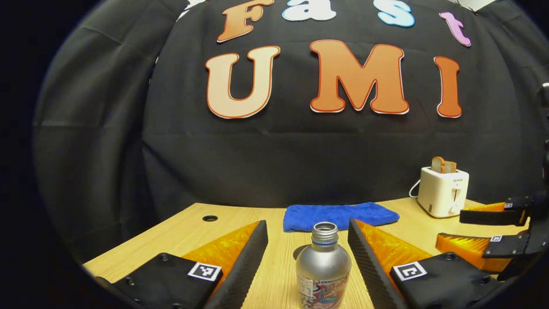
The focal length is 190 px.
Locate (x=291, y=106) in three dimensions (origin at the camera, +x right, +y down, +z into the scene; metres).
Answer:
(0.052, -0.174, 0.569)

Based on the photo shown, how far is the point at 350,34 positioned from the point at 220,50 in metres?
0.51

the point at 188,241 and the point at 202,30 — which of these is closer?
the point at 188,241

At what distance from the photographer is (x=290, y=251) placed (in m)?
0.36

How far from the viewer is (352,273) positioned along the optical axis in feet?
0.81

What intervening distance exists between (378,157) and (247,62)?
0.60 metres

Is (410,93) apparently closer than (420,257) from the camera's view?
No

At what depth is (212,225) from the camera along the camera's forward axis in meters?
0.50

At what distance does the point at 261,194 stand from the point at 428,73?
2.713 ft

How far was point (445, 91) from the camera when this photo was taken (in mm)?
428

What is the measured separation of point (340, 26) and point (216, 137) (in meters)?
0.67

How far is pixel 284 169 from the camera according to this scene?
608mm

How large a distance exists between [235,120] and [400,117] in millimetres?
570

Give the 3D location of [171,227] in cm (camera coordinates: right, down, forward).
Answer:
(-31.8, 24.8, 45.4)

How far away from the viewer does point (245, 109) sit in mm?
602

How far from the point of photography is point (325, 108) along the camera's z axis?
544mm

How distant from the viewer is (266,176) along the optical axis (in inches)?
24.54

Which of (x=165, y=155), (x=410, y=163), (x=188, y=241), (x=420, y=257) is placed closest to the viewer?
(x=420, y=257)

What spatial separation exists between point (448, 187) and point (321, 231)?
482 mm

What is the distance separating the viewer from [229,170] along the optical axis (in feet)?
2.12

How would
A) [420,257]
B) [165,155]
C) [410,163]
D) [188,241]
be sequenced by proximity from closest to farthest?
[420,257] < [188,241] < [410,163] < [165,155]

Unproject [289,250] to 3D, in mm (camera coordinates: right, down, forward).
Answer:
(26, 248, 368)

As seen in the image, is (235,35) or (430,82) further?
(235,35)
